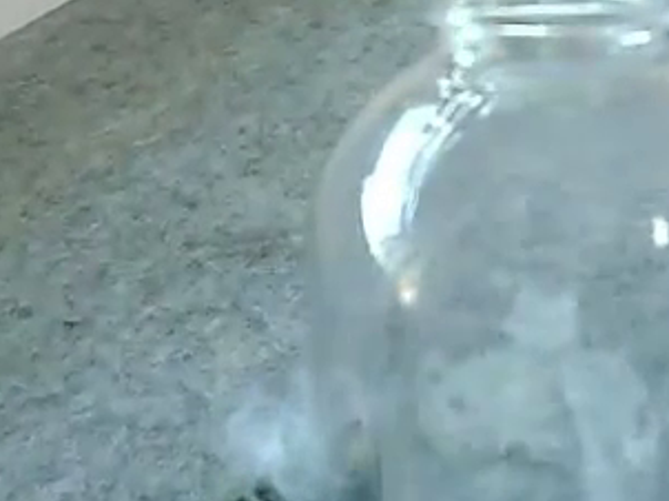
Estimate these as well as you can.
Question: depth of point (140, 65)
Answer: Roughly 43.9 cm.

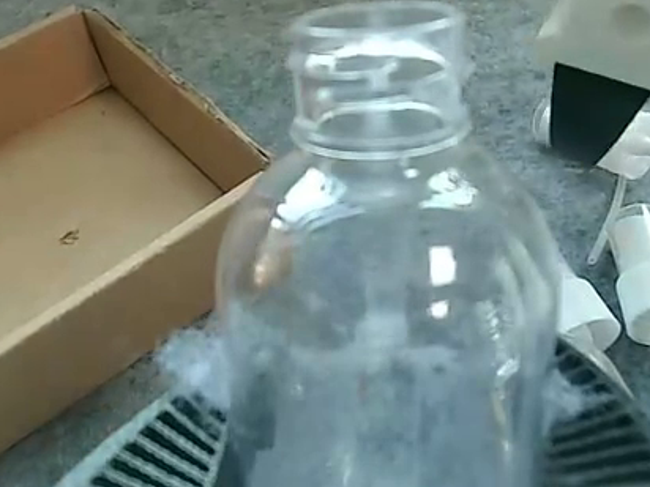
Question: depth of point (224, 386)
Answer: Roughly 11.6 cm.

